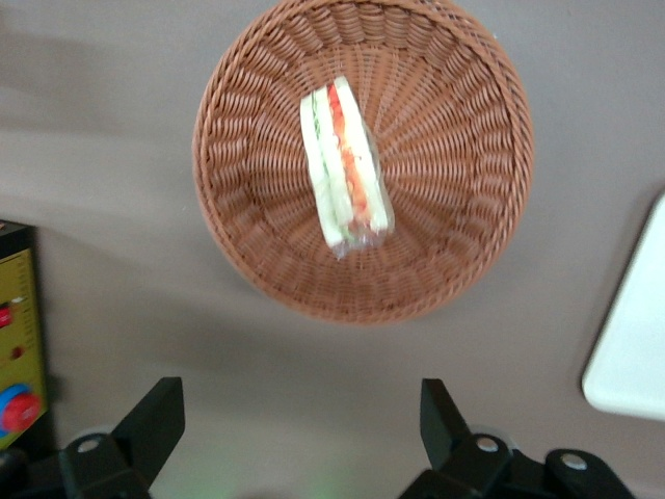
| fingertips nearer the tray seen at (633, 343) or the basket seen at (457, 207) | basket |
| the sandwich left-right offset relative to the gripper (centimetres) | right: 2.1 |
| the sandwich distance from lens (centimetres) | 30.2 |
